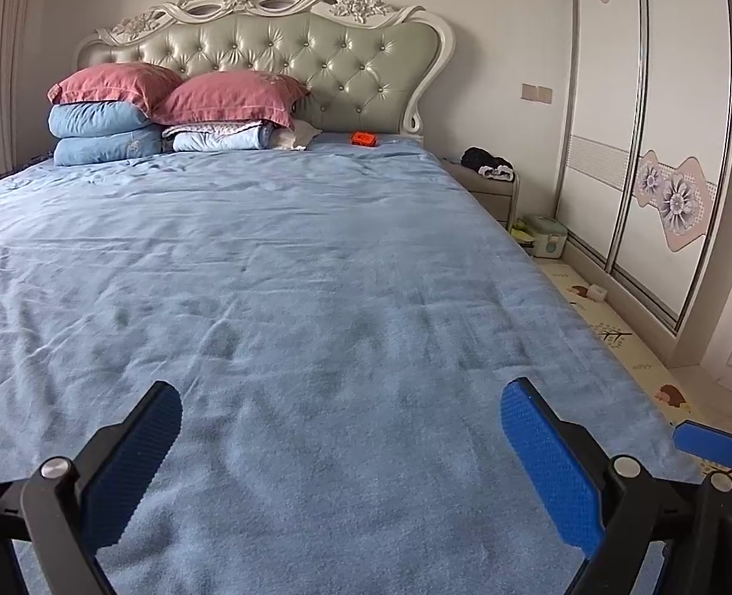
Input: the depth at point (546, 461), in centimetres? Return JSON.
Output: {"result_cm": 8.1}
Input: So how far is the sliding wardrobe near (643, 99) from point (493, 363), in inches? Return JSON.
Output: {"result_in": 66.5}
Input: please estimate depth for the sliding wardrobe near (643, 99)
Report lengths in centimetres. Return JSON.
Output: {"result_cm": 126.5}
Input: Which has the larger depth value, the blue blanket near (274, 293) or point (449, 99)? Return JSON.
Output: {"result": "point (449, 99)"}
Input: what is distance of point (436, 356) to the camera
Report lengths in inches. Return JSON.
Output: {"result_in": 14.4}
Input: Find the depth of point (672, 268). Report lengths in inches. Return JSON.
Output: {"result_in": 48.0}
